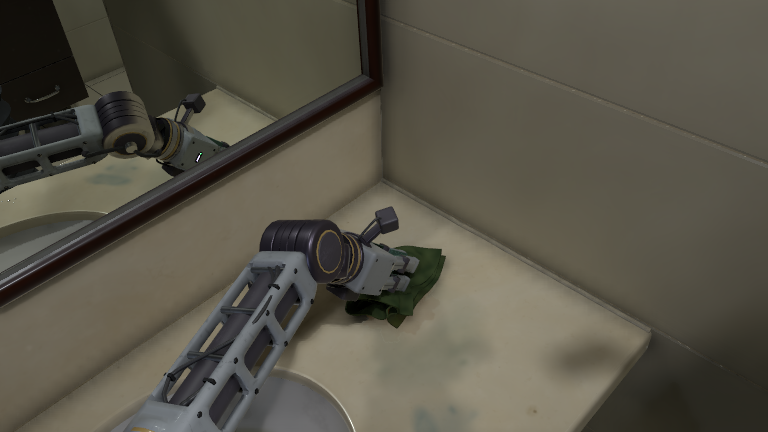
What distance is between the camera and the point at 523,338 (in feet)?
2.982

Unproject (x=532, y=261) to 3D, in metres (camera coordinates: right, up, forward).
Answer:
(0.223, -0.068, 1.009)

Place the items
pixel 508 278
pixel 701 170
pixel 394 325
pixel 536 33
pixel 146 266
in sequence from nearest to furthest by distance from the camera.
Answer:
pixel 701 170 < pixel 536 33 < pixel 146 266 < pixel 394 325 < pixel 508 278

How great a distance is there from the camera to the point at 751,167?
2.268ft

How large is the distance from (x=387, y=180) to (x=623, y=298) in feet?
1.461

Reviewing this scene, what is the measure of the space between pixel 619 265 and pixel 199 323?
0.583m

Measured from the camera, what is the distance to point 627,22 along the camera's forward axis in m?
0.706

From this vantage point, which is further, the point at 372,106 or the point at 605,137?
the point at 372,106

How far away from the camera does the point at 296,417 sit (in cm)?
92.0

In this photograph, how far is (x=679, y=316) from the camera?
33.90 inches

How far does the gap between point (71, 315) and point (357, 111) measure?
494mm

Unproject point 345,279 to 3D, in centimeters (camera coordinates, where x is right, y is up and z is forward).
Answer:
(-4.6, -7.6, 80.8)

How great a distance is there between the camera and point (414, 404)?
839mm

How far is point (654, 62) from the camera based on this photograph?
70.8 centimetres

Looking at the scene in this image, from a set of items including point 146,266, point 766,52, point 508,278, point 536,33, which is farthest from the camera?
point 508,278

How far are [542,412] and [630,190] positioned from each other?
0.956 ft

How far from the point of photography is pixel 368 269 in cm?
81.6

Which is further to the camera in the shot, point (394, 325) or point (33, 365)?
point (394, 325)

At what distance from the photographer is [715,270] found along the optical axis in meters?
0.787

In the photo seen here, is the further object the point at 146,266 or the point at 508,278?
the point at 508,278

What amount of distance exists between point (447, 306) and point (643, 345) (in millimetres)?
267

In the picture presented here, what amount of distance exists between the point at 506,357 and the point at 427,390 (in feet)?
0.383

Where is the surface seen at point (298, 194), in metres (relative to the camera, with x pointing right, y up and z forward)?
(-0.131, 0.033, 1.028)
